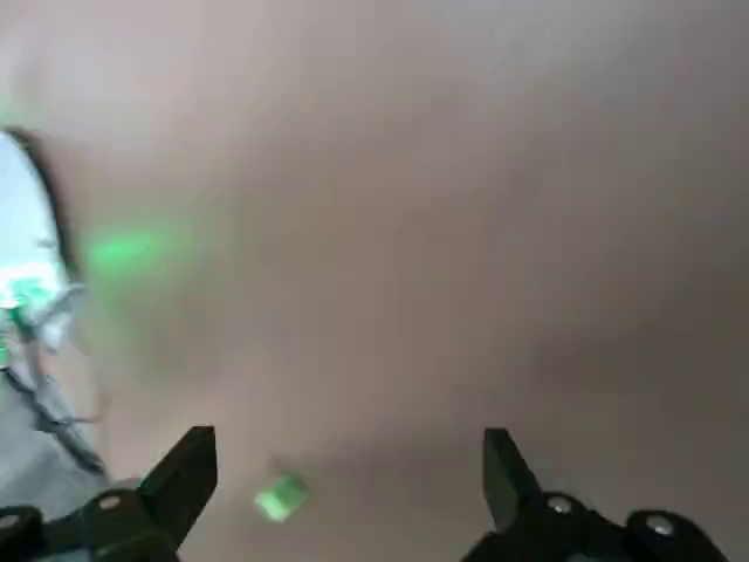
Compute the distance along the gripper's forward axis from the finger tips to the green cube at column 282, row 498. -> 15.6 centimeters
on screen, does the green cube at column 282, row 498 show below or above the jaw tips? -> below
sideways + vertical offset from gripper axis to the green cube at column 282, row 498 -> 6.2 centimeters left; 12.3 centimeters down
